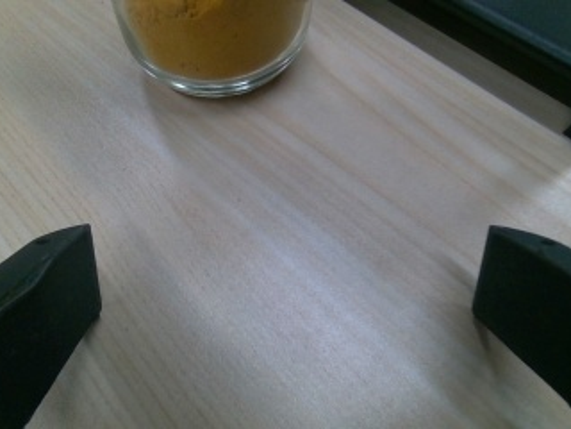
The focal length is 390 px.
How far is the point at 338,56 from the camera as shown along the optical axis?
0.175 meters

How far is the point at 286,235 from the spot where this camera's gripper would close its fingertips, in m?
0.019

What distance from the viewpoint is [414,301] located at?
0.409ft

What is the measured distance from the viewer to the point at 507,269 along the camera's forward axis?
0.087 metres

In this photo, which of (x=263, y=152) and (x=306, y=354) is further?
(x=263, y=152)

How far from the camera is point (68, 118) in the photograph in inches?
5.73

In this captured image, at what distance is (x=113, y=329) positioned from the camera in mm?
109

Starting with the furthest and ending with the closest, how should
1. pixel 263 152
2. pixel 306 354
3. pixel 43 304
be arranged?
pixel 263 152 → pixel 306 354 → pixel 43 304

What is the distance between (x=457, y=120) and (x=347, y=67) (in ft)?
0.168

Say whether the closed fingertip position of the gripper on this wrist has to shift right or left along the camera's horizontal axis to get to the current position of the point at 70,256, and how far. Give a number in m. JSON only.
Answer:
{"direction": "left", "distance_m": 0.043}

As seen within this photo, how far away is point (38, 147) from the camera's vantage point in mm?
138

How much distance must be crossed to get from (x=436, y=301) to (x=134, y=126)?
0.124 metres

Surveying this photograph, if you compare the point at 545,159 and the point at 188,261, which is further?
the point at 545,159

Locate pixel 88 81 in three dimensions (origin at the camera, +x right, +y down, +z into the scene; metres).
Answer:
(-0.083, -0.056, 0.155)

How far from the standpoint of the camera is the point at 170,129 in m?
0.148

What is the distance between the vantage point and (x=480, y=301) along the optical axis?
10.1 cm

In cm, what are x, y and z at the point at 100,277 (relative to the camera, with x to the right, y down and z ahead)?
(-5.9, 2.0, 11.8)

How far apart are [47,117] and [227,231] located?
0.088m

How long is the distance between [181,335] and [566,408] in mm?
97

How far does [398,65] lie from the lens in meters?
0.176

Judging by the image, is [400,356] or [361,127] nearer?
[400,356]

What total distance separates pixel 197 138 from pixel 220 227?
39 millimetres

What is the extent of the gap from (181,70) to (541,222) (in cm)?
13.9

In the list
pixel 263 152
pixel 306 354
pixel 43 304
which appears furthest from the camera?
pixel 263 152

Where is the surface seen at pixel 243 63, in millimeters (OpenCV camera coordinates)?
(-16, -55, 141)

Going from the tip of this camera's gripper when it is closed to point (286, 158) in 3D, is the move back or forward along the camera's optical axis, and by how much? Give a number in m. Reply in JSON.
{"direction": "forward", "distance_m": 0.034}

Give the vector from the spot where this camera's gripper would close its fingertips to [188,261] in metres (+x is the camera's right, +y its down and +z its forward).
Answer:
(-0.030, 0.009, 0.011)
